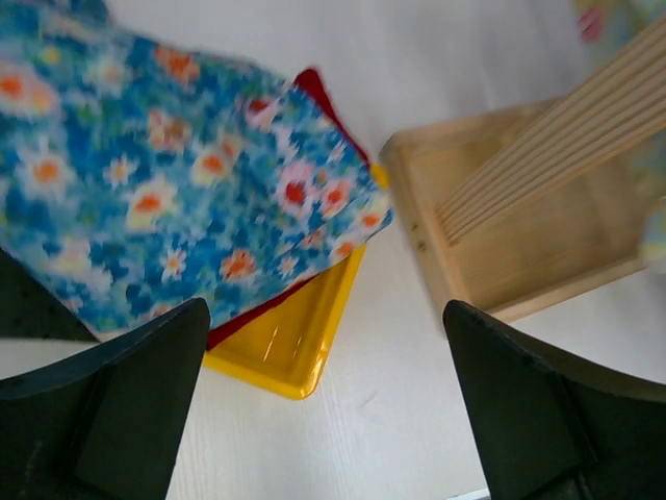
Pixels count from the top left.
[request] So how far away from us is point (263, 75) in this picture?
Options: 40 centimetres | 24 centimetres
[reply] 40 centimetres
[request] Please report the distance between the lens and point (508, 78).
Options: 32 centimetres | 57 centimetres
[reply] 57 centimetres
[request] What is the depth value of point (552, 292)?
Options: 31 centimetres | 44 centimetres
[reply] 44 centimetres
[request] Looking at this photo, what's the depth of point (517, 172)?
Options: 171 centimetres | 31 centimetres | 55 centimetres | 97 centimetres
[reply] 31 centimetres
